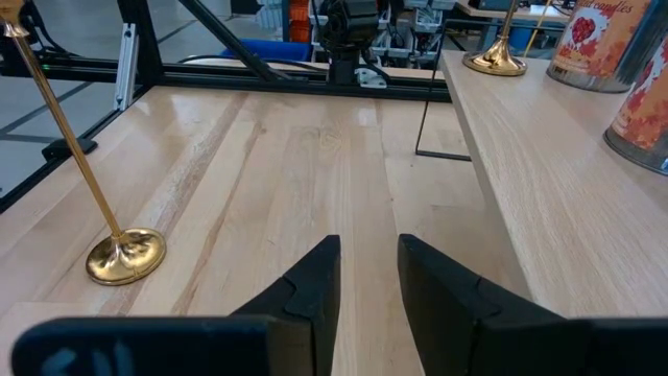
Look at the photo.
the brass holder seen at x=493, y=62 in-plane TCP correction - 151 mm to the right and 58 mm up
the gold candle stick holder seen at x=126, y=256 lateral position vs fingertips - 200 mm to the left
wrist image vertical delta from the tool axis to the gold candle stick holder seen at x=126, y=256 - 107 mm down
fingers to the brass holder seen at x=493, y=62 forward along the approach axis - 275 mm
